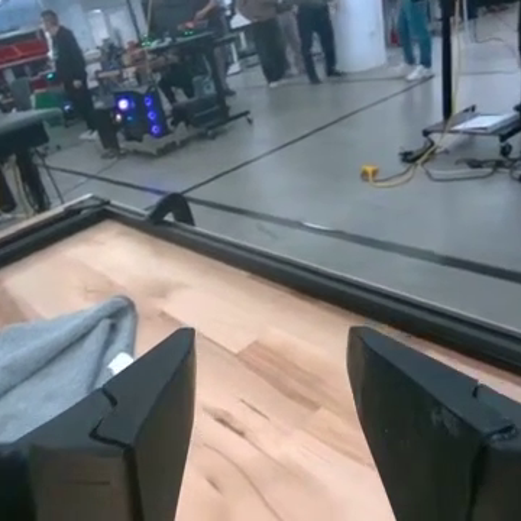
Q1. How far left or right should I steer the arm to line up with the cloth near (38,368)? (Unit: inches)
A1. 6.8 in to the left, roughly.

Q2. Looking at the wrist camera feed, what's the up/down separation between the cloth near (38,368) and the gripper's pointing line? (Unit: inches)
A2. 6.7 in down in the tool frame.

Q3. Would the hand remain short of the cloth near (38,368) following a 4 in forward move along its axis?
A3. yes

